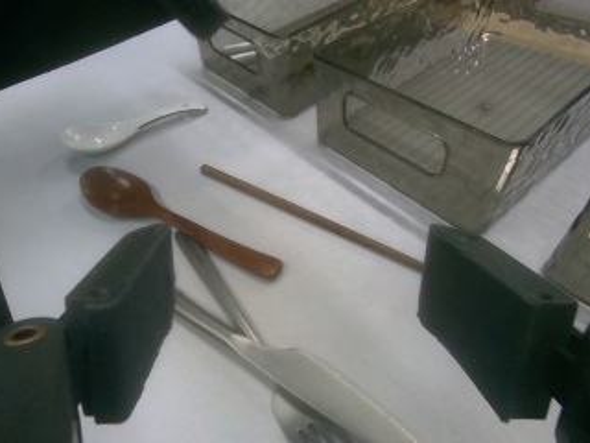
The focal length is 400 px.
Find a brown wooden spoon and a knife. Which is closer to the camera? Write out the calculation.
Brown wooden spoon: at (117, 191), depth ≈ 29.9 cm
Knife: at (295, 371), depth ≈ 20.5 cm
Depths: 20.5 < 29.9
Closer to the camera: knife
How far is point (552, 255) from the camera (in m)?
0.226
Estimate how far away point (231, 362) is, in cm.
22.3
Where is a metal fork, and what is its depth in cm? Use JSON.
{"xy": [318, 425], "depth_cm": 19.2}
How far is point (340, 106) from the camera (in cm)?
28.8
